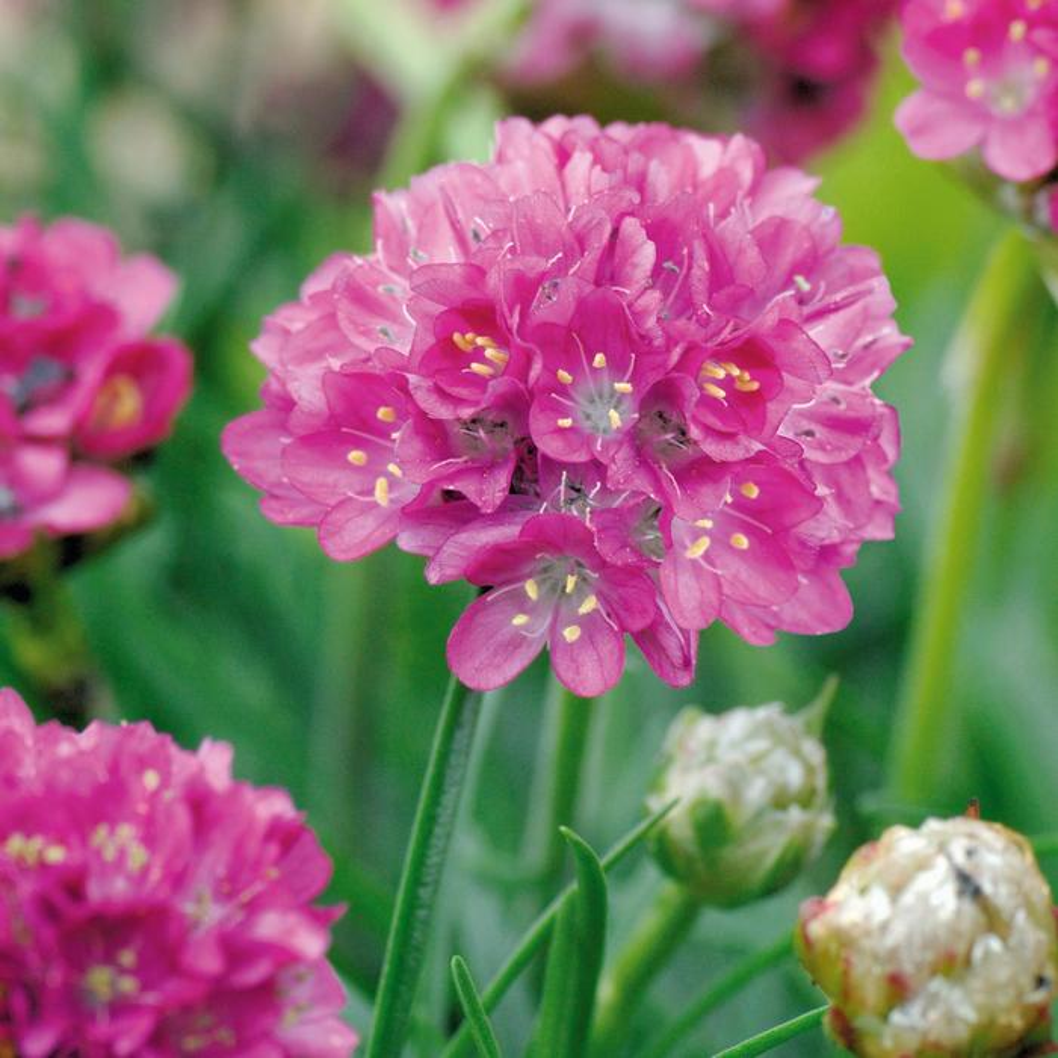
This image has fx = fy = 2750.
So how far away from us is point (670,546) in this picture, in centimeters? 9.7 centimeters
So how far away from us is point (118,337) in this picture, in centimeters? 12.6 centimeters
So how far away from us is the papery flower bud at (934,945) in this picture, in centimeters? 9.3 centimeters
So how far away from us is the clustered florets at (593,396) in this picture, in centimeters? 9.7 centimeters
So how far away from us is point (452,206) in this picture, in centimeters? 10.4 centimeters
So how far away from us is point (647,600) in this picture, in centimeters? 9.7 centimeters
